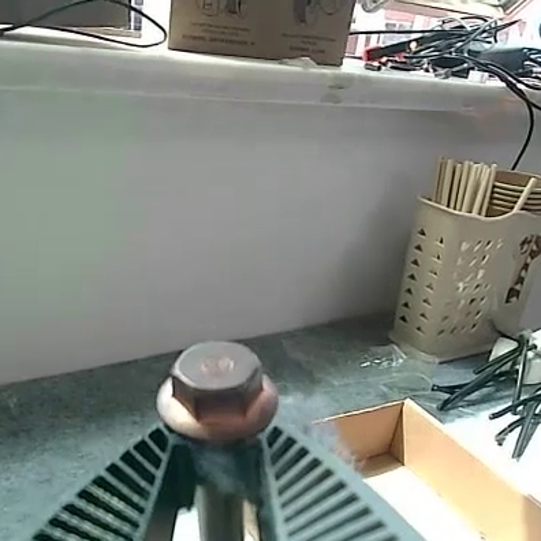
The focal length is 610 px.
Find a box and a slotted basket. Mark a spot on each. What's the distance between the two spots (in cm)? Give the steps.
Box: at (242, 28), depth ≈ 47.9 cm
Slotted basket: at (470, 262), depth ≈ 58.9 cm
Offset in the image plane ≈ 27.7 cm
Depth offset = 58.9 − 47.9 = 11.0 cm
Total distance = √(offset in the image plane² + depth offset²) = √(27.7² + 11.0²) = 29.8 cm
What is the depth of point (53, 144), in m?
0.45
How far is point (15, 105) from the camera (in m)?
0.43
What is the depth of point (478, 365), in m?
0.63
